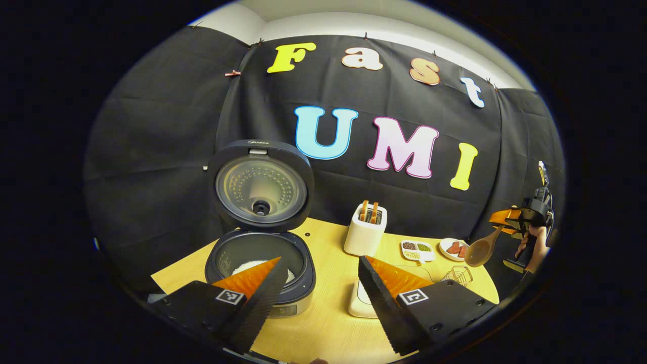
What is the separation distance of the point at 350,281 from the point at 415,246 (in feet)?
1.192

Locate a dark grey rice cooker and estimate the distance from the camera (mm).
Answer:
(273, 245), 373 mm

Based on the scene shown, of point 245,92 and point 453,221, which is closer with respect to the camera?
point 453,221

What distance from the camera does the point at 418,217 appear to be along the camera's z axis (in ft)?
2.378

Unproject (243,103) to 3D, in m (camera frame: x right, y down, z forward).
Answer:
(-0.485, -0.565, 0.780)

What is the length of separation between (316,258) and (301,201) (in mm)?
287

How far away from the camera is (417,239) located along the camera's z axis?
657 millimetres

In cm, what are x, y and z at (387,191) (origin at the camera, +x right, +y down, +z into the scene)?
(31.0, 3.5, 73.9)

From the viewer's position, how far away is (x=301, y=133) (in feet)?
2.535

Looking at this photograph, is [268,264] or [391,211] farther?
[391,211]

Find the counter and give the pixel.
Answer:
[328, 323]

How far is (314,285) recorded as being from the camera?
244 mm

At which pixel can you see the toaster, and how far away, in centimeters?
(365, 235), 49.7 centimeters

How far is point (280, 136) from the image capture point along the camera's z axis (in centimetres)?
79.3

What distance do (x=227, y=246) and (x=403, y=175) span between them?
30.16 inches

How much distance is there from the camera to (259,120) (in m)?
0.788

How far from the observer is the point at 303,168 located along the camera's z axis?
290 mm

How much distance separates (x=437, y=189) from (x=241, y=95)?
1302 mm

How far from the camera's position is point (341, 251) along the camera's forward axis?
0.560 meters

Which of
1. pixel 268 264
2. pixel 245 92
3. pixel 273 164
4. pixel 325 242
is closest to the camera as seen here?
pixel 268 264
